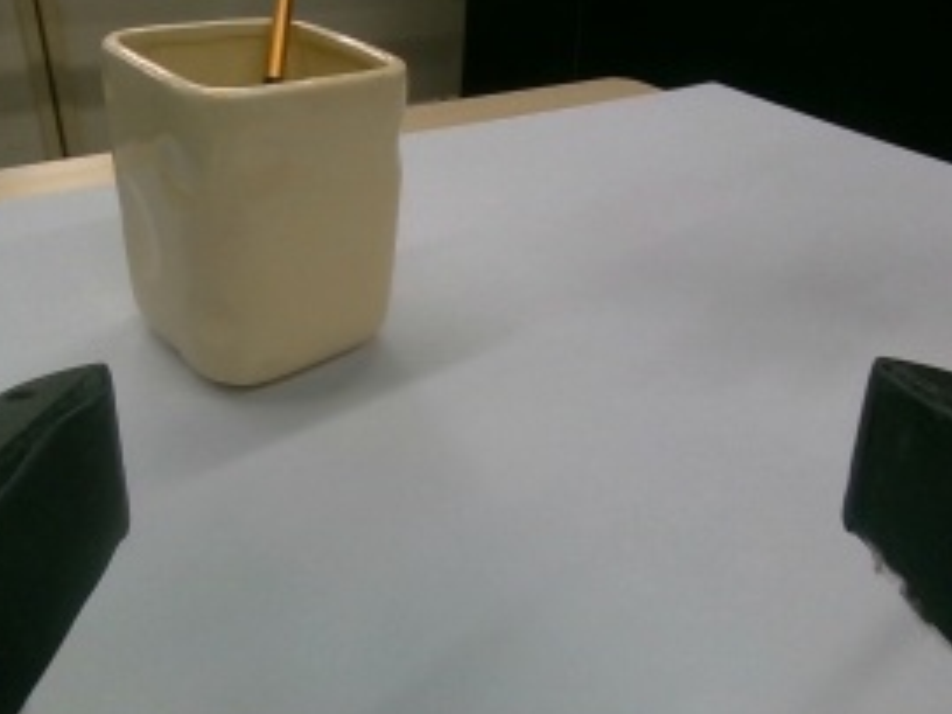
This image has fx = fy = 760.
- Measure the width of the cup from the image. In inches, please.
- The width of the cup is 3.8 inches.
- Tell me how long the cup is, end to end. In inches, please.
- The estimated length of the cup is 5.4 inches.
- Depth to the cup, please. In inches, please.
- The depth at the cup is 8.9 inches.
